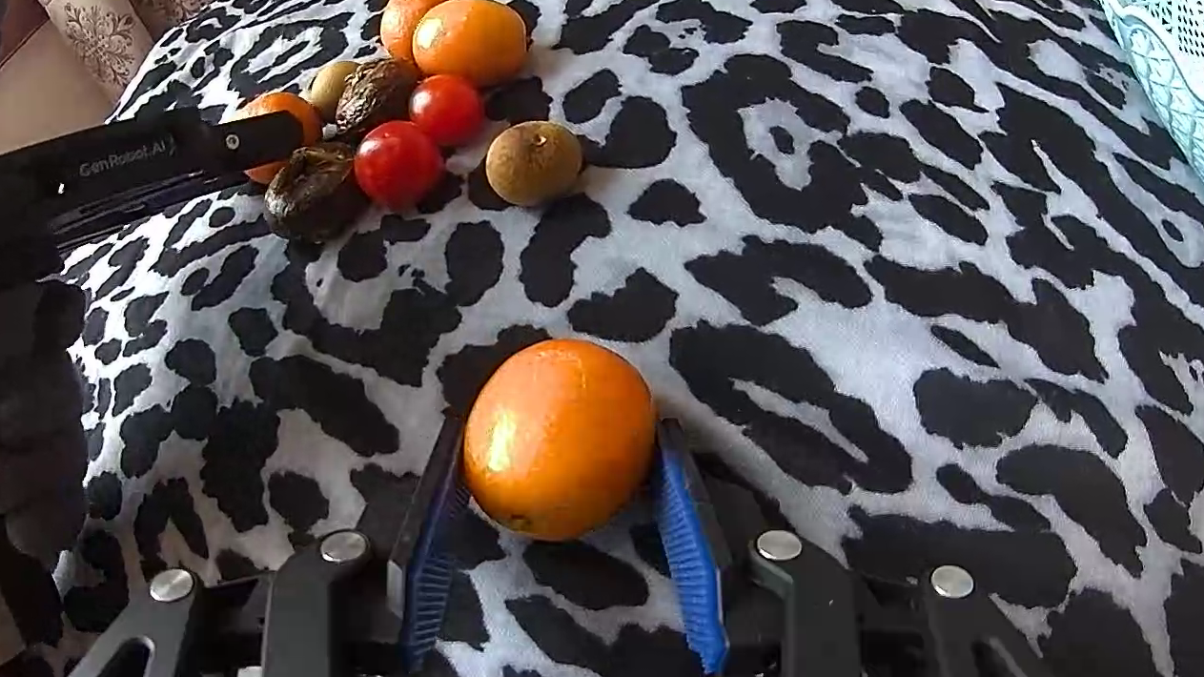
[request] Relative to the leopard-print black-and-white cloth located at 887,227, is the camera's pointing error a rightward one?
[reply] no
[request] Swinging the camera right or left: which one points it more away from the leopard-print black-and-white cloth located at 887,227?
[reply] left
